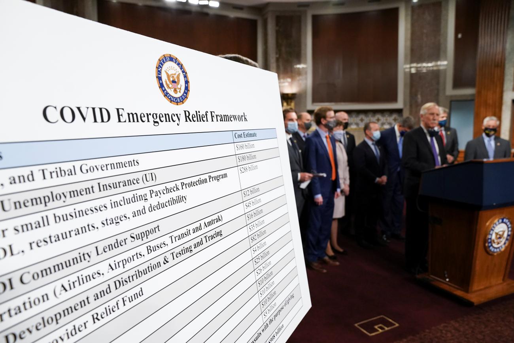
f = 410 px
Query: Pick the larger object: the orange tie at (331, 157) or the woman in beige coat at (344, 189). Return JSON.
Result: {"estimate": "woman in beige coat"}
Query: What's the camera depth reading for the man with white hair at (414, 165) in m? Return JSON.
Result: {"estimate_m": 4.26}
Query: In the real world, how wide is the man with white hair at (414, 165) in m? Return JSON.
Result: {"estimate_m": 0.46}
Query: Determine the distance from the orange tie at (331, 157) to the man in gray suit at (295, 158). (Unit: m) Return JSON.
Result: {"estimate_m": 0.47}
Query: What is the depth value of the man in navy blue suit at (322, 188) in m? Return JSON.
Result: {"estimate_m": 4.51}
